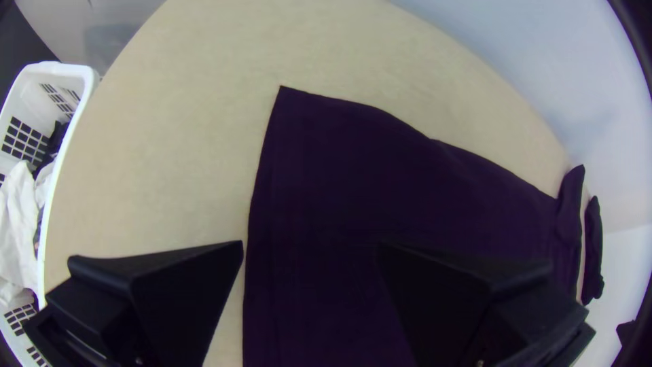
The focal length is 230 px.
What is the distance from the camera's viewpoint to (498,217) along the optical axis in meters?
0.18

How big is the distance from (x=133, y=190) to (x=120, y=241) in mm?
42

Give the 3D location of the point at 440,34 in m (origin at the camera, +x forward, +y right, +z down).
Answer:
(0.231, 0.178, -0.209)

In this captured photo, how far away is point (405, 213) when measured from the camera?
0.17m

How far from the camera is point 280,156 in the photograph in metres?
0.16

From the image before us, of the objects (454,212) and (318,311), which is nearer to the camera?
(318,311)

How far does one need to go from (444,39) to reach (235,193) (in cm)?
32.0

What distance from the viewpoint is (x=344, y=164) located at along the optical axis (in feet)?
0.55

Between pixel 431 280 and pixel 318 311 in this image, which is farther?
pixel 318 311

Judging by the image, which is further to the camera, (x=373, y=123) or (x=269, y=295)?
(x=373, y=123)

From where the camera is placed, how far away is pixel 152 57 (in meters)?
0.16

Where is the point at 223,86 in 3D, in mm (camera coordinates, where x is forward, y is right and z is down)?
(169, -70, -82)

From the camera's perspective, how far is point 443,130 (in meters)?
0.20

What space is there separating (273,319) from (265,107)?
156mm

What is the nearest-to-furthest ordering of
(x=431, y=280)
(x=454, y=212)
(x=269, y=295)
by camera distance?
(x=431, y=280)
(x=269, y=295)
(x=454, y=212)

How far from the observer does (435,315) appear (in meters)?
0.06

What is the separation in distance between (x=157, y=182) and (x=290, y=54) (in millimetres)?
153

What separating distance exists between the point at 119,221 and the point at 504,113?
447 millimetres

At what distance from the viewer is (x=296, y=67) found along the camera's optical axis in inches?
7.16

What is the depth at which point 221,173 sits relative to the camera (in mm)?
158

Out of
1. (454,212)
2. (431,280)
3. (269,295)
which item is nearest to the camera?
(431,280)

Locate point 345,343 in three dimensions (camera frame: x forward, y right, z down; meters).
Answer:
(0.144, 0.026, 0.115)

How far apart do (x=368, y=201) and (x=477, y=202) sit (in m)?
0.12
